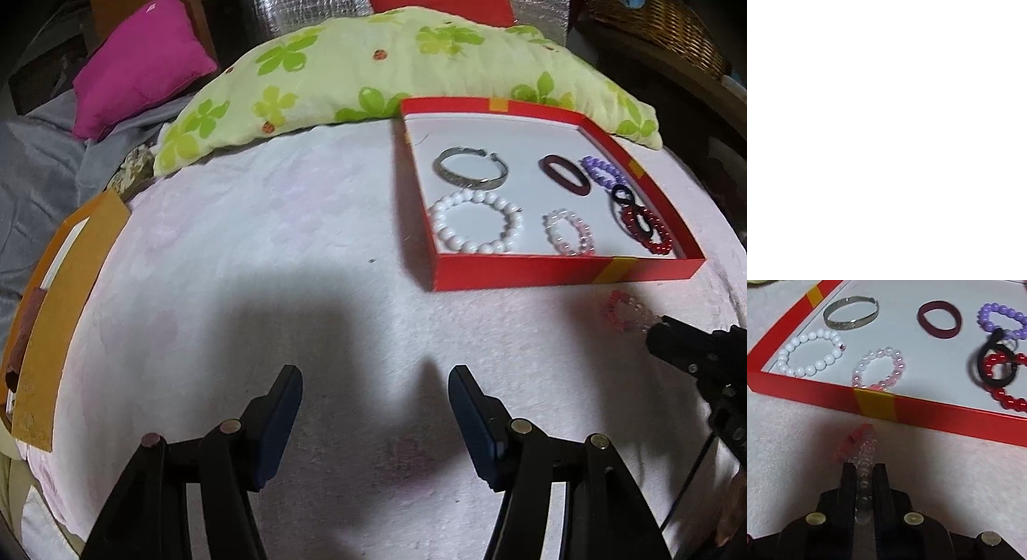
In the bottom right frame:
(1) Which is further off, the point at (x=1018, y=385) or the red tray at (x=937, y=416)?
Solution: the point at (x=1018, y=385)
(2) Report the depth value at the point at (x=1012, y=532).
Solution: 11.9 centimetres
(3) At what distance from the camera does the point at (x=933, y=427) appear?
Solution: 16.0 centimetres
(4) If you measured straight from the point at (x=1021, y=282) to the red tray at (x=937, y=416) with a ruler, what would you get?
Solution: 27.5 centimetres
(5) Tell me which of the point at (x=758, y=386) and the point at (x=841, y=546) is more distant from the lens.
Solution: the point at (x=758, y=386)
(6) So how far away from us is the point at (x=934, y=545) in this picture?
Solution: 6.6 centimetres
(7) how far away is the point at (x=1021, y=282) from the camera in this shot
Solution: 27.4 centimetres
